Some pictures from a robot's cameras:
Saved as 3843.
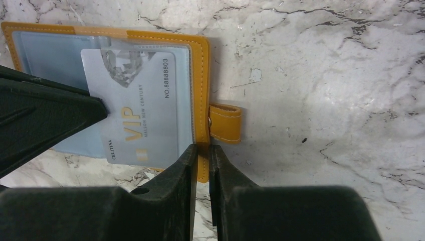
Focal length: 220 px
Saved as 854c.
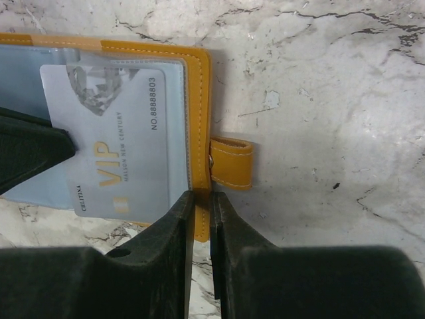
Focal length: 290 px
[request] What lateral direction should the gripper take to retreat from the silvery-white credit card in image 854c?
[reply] right
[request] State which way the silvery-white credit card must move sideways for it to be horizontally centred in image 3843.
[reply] right
